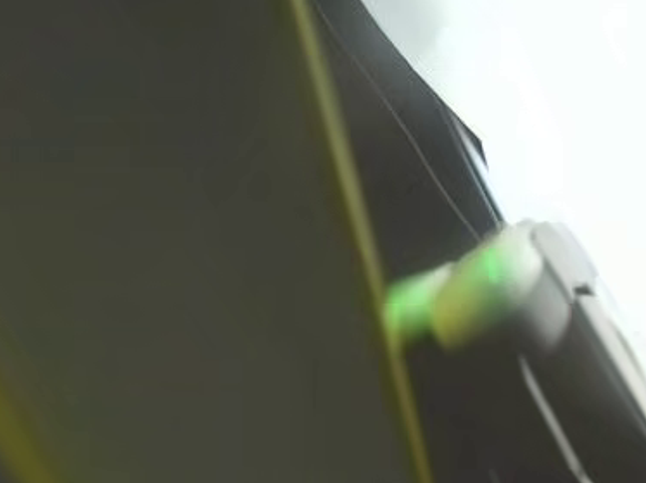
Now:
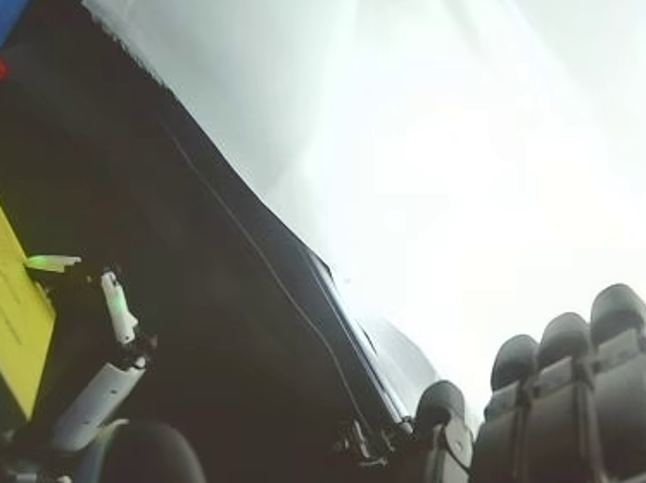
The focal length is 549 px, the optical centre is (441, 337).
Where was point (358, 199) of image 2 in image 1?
[531, 66]
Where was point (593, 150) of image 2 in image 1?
out of view
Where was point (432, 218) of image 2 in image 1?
[633, 89]
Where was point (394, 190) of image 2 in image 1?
[583, 52]
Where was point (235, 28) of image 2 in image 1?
out of view
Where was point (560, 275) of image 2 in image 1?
out of view
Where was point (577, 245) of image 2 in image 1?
out of view
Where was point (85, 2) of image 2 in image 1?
out of view
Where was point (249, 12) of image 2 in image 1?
out of view
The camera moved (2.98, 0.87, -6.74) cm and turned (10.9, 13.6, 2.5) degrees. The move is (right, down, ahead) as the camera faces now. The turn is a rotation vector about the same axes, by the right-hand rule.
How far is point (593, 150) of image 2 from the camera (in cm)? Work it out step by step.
In image 1: out of view, so can't triangulate
Depth by eye ≈ 29.0 cm
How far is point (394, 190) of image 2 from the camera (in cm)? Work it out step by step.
In image 1: (583, 52)
Lens distortion: too large to triangulate
Depth by eye ≈ 37.2 cm
